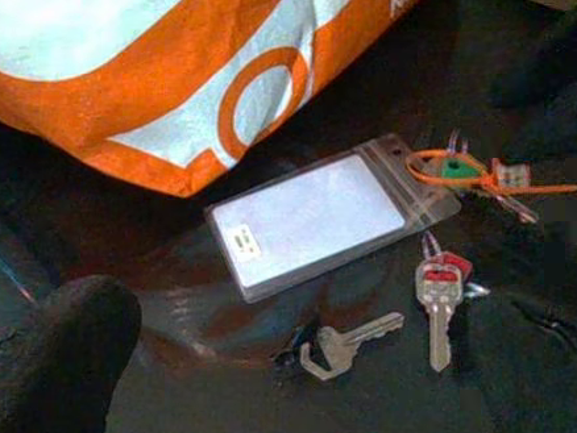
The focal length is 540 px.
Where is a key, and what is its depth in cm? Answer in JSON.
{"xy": [438, 279], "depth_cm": 22.2}
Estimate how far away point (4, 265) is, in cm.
27.9
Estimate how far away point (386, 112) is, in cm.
28.9
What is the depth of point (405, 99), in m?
0.293
